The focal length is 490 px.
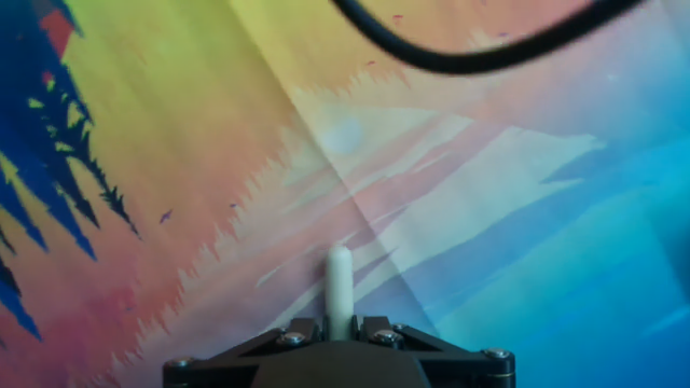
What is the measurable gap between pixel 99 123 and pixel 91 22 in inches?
2.00

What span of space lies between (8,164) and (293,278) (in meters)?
0.15

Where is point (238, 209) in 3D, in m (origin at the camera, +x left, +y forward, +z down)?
(0.058, 0.259, 0.011)

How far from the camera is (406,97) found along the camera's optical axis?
268 millimetres

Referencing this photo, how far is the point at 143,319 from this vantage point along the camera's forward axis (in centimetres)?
25.4

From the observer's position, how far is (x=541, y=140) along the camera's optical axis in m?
0.28

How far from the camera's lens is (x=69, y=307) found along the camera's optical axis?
249mm

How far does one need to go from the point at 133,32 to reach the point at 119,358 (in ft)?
0.55

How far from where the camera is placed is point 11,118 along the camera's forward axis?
0.24m

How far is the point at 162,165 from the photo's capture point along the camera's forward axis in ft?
0.83

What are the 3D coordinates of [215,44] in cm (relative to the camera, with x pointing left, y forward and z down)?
(6.9, 25.4, -7.5)

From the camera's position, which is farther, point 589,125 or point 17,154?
point 589,125

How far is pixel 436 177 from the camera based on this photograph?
10.72 inches

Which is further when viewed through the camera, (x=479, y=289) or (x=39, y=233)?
(x=479, y=289)

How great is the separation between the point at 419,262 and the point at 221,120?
13.3 cm

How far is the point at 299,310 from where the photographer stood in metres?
0.27

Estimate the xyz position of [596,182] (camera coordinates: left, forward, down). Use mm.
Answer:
(-145, 285, -4)

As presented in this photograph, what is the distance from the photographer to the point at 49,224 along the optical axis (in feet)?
0.81

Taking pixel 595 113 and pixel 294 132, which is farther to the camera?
pixel 595 113

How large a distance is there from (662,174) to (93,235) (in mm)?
321

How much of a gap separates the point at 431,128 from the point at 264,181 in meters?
0.10
